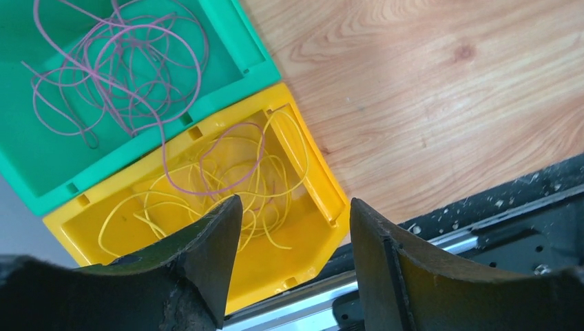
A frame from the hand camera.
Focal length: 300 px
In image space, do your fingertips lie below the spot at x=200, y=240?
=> No
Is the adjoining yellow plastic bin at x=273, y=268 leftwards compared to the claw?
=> Yes
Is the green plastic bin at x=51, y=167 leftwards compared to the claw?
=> Yes
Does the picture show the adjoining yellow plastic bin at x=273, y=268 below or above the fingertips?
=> Below
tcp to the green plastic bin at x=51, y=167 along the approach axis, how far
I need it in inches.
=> Roughly 1.9 inches
